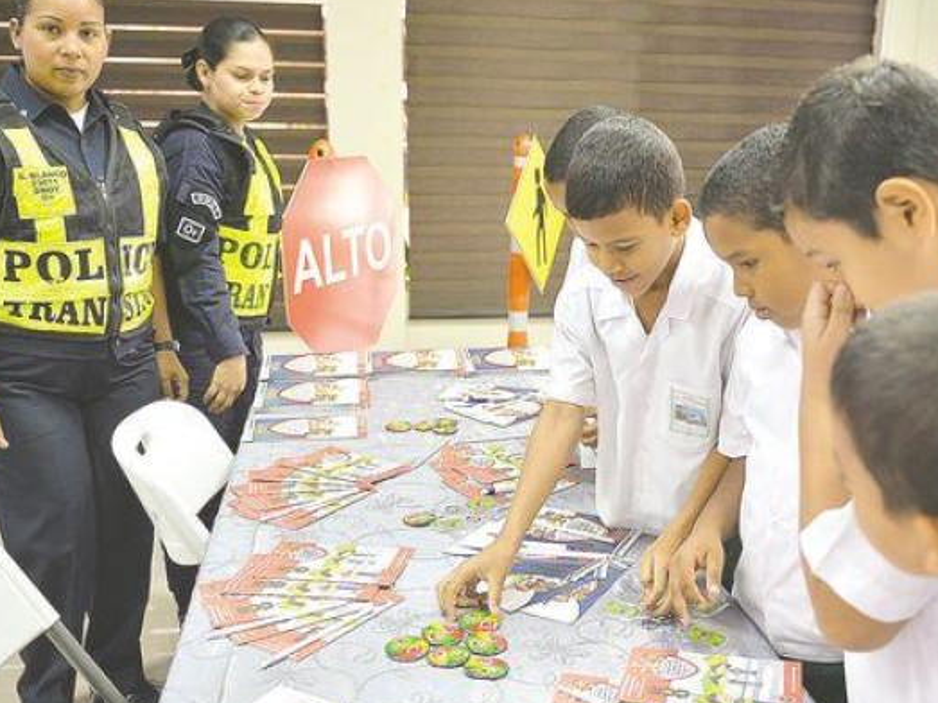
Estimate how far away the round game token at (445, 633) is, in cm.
140.5
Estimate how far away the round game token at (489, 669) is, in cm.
131.2
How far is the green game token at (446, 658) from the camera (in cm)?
134.0
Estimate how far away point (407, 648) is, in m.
1.36
